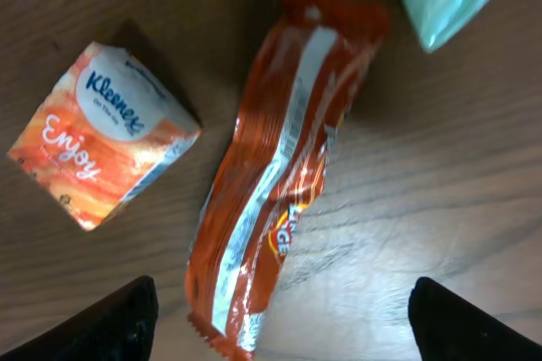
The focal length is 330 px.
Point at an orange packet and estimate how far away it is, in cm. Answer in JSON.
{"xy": [109, 130], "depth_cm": 13.5}
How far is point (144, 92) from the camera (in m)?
0.134
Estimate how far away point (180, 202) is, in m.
0.172
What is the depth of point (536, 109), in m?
0.135
